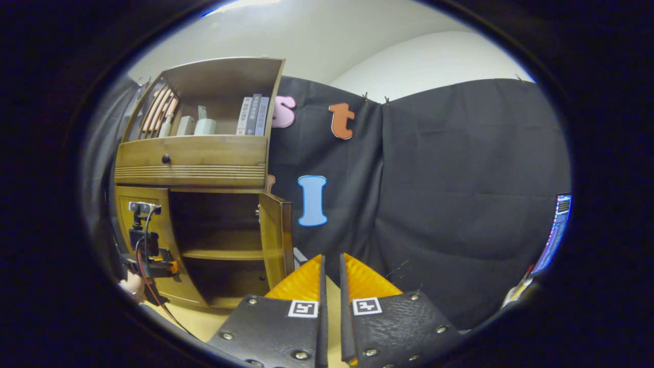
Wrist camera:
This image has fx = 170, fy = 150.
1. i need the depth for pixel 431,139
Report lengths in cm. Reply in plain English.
The depth of pixel 431,139 is 73.7 centimeters.
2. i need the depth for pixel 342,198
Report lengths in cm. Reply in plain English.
Pixel 342,198 has a depth from the camera of 94.8 centimeters.
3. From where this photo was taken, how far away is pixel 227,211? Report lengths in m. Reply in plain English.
The camera sees pixel 227,211 at a depth of 0.673 meters.
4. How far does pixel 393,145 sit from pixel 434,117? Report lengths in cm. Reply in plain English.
The distance separating pixel 434,117 and pixel 393,145 is roughly 34.5 centimeters.
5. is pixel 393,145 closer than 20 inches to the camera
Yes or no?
no
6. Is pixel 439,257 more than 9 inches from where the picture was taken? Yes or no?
yes
